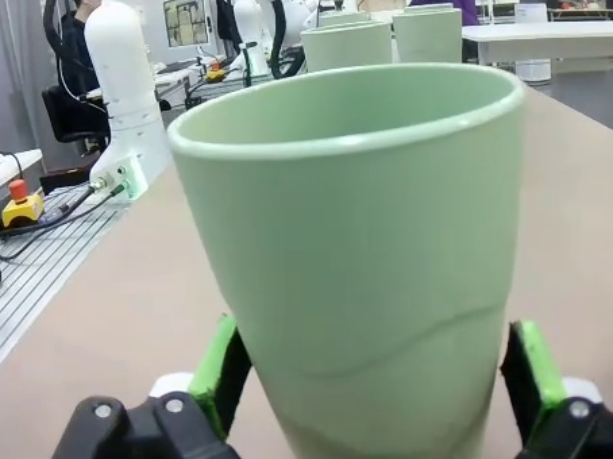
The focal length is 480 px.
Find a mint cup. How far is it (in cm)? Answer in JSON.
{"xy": [353, 193], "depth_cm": 7.8}
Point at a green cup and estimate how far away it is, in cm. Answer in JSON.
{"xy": [343, 45], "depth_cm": 42.3}
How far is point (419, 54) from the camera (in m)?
0.566
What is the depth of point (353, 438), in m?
0.107
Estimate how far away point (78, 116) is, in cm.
268.5
